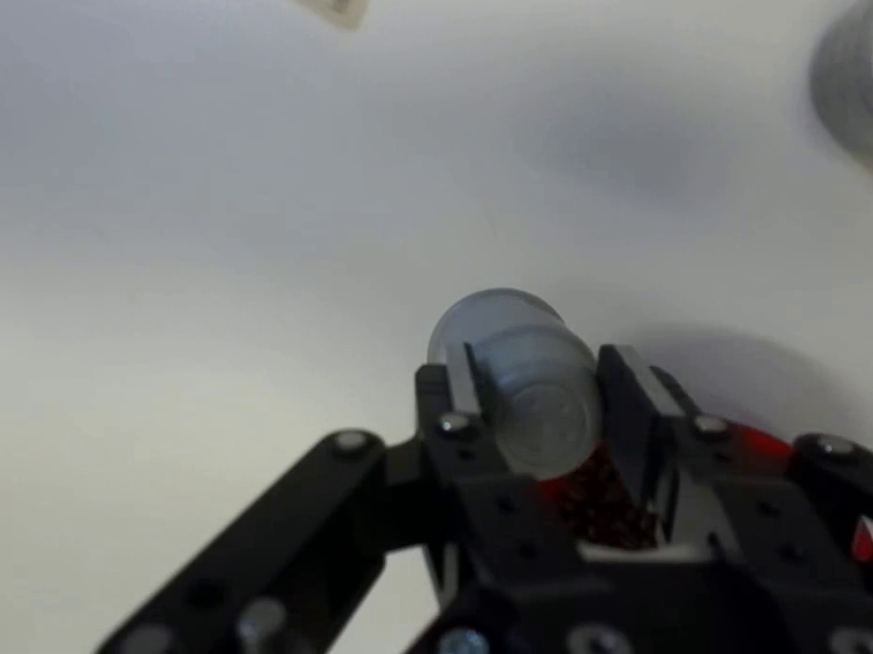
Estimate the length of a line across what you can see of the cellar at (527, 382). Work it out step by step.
Physical span: about 5.3 cm
Edges: (454, 305), (591, 451)
Apparent span = sqrt((591 - 454)^2 + (451 - 305)^2) = 200 px
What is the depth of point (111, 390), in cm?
41.9
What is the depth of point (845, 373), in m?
0.34
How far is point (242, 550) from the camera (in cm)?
9.4
